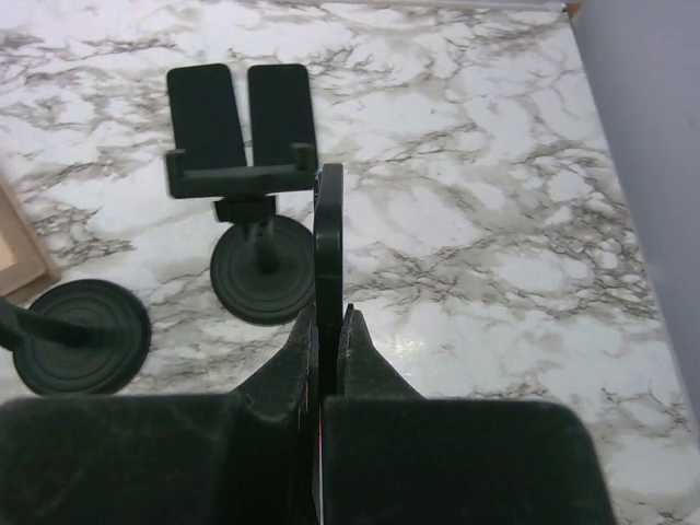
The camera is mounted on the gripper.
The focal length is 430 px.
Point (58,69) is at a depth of 47 cm.
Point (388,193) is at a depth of 48 cm.
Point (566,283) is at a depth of 47 cm.
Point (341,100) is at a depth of 51 cm.
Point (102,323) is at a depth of 38 cm.
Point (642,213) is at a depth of 52 cm.
